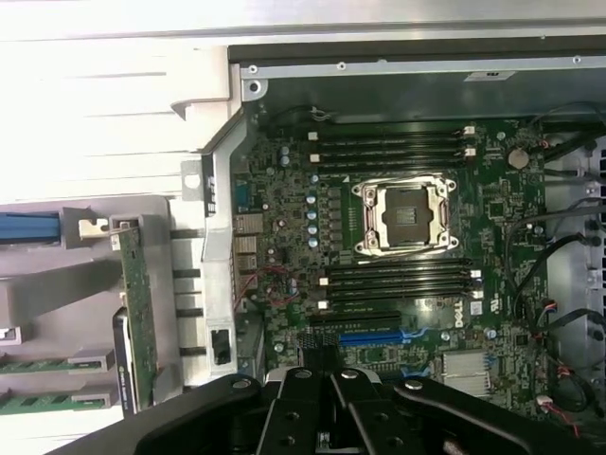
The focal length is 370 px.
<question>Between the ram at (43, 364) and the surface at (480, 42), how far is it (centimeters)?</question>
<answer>44.7 centimeters</answer>
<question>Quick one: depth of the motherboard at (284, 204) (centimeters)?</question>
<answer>35.8 centimeters</answer>
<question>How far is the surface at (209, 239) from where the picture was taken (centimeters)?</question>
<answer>21.8 centimeters</answer>
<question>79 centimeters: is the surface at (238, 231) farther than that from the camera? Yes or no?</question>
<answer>no</answer>
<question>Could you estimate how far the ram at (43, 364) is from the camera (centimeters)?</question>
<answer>35.6 centimeters</answer>
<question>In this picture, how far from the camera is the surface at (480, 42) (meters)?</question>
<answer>0.208 meters</answer>
